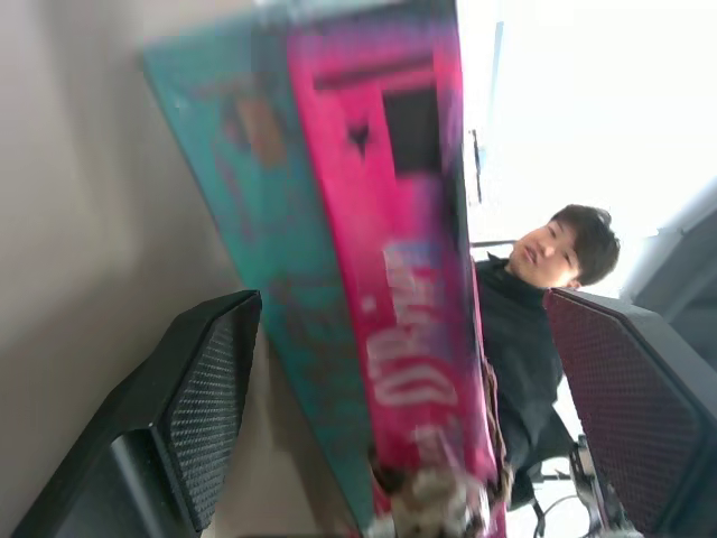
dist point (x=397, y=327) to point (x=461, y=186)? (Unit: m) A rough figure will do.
Just about 0.03 meters.
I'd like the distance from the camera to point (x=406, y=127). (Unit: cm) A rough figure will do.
Depth: 7 centimeters.
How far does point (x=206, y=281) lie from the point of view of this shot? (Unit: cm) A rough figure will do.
Estimated at 9 centimeters.
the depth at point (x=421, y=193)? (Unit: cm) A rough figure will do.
Close to 7 centimeters.
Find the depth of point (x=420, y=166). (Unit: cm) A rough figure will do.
The camera is 7 centimeters from point (x=420, y=166).
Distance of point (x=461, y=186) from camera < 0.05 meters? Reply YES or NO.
NO
